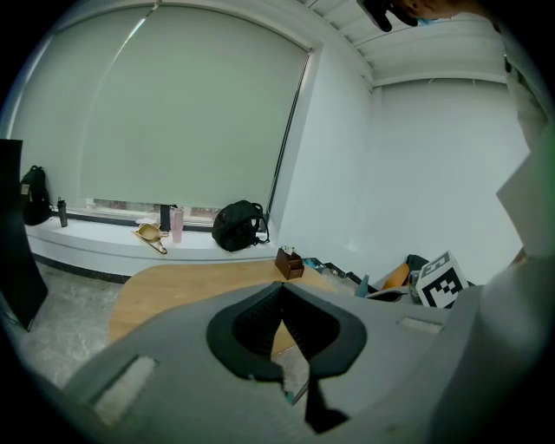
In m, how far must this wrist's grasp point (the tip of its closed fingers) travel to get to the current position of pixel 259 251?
1.00

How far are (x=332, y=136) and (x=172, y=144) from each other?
1.34m

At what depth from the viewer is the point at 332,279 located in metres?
1.47

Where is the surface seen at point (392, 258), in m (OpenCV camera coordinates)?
(1.218, 0.422, 1.130)

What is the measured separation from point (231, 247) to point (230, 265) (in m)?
0.25

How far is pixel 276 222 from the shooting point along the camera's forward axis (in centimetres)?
117.2

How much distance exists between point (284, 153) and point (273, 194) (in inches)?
15.45

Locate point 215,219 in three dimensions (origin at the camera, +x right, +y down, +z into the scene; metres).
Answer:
(-0.486, -0.001, 0.937)

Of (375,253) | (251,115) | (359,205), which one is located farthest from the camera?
(359,205)

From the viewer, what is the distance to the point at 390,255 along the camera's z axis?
1151mm

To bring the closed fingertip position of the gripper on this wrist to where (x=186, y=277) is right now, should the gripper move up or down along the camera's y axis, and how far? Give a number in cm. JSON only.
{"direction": "down", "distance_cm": 20.2}

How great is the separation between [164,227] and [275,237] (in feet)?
3.10

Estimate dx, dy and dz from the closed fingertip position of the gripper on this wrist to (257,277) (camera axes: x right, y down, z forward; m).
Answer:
(-0.118, 0.237, 0.519)

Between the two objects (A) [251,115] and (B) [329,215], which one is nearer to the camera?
(A) [251,115]

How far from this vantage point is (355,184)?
1429 mm

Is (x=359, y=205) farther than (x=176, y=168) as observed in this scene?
Yes

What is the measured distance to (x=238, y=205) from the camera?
3.109 ft

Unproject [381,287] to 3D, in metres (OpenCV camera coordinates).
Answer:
(1.156, 0.772, 1.177)

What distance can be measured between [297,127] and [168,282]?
4.444ft

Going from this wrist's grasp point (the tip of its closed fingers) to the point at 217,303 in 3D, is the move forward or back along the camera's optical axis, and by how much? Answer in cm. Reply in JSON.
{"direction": "back", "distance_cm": 4.0}

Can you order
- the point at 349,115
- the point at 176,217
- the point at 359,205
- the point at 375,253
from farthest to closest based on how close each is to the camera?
1. the point at 359,205
2. the point at 375,253
3. the point at 349,115
4. the point at 176,217

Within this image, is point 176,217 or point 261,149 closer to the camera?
point 176,217

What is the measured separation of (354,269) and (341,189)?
40.17 inches

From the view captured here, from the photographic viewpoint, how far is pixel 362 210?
145.7 cm

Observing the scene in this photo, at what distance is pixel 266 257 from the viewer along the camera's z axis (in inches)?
44.45

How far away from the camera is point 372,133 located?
1297mm

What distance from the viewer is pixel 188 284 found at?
1.473 feet
